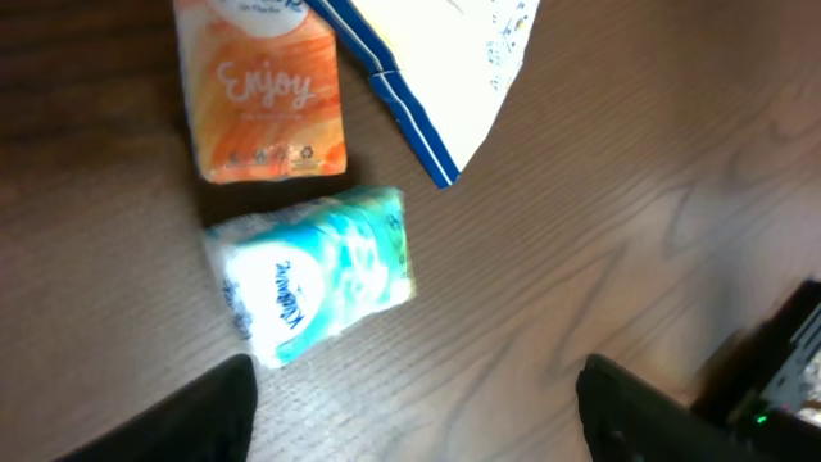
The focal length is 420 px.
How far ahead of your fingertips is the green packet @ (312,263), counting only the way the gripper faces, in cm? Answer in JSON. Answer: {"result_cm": 5.4}
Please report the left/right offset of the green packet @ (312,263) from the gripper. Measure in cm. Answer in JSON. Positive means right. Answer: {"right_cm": -3.4}
